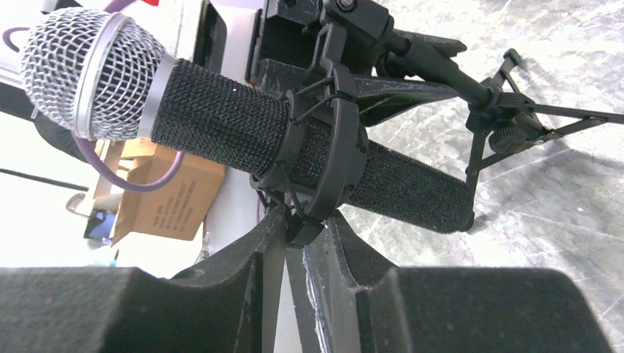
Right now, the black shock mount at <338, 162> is 3.3 centimetres from the gripper tips.
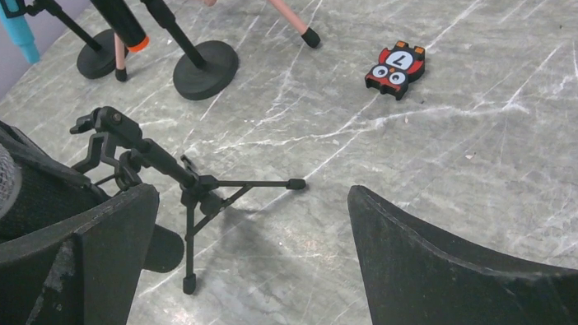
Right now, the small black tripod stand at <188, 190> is 23.0 centimetres from the gripper tips.
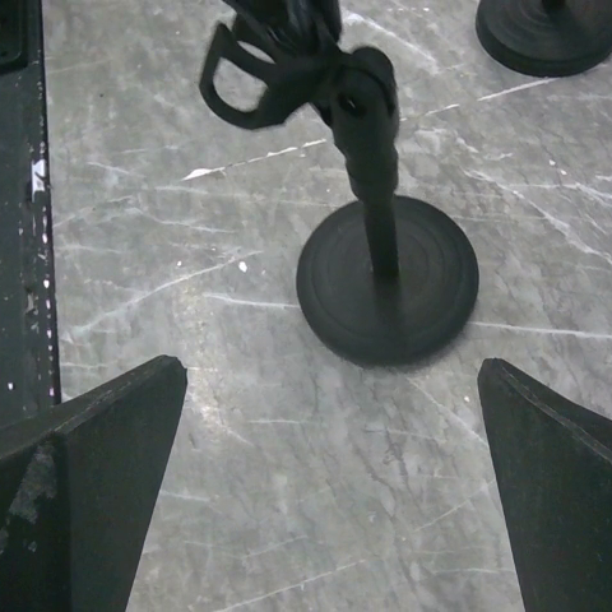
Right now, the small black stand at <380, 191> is 10.8 centimetres from the gripper tips.
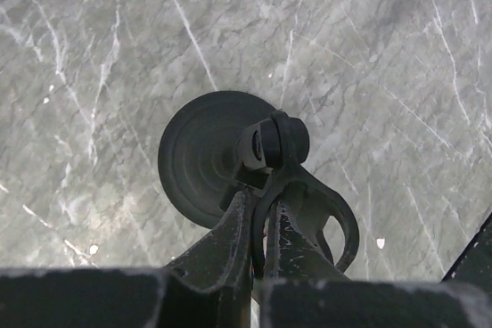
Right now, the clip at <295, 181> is 1.6 centimetres from the gripper tips.
